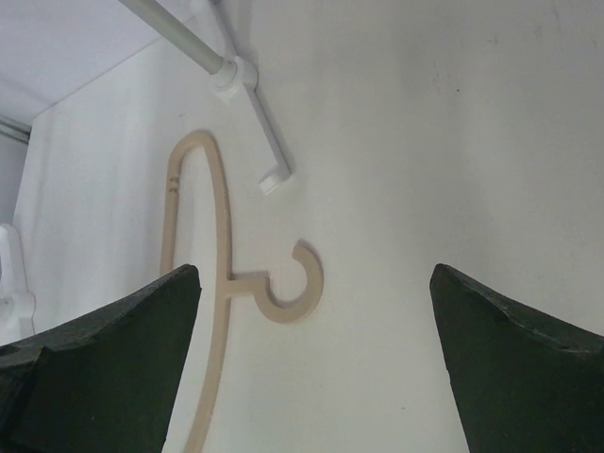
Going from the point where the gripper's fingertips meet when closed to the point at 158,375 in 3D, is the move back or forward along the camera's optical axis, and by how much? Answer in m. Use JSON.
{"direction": "back", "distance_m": 0.038}

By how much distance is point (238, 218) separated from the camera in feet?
1.535

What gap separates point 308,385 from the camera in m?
0.366

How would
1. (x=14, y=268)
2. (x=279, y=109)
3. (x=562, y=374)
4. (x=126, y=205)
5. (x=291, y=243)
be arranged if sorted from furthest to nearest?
(x=14, y=268) → (x=126, y=205) → (x=279, y=109) → (x=291, y=243) → (x=562, y=374)

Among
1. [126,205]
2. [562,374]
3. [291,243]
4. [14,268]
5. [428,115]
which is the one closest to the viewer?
[562,374]

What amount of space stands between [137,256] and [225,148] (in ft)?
0.616

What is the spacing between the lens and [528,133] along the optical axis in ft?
1.047

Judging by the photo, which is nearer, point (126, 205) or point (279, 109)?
point (279, 109)

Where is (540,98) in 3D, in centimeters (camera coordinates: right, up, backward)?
(19.5, 10.4, -32.1)

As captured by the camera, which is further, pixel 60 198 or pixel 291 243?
pixel 60 198

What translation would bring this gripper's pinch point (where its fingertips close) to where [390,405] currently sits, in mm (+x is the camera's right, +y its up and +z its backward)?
(66, -127, -173)

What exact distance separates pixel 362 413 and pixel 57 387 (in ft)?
1.007

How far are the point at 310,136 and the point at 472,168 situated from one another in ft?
0.585

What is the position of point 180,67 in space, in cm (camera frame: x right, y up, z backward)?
(-18.2, 24.0, -62.0)

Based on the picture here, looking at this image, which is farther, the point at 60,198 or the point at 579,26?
the point at 60,198

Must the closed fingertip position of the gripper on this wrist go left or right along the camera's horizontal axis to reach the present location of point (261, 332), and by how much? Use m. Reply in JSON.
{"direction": "left", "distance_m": 0.045}

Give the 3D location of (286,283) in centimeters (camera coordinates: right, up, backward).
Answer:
(-1.5, -5.7, -40.8)

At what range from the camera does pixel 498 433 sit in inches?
3.62

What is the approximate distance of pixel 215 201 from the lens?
49.1 cm

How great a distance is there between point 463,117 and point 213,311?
1.047 ft

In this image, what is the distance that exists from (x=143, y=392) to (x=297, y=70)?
0.443 m

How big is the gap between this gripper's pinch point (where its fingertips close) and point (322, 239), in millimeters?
251

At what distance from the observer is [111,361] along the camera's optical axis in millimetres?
86

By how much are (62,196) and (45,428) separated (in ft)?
2.442

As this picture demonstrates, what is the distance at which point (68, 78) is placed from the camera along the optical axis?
0.765m

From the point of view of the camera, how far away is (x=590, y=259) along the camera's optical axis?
0.274 meters

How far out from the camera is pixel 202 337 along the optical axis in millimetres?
448
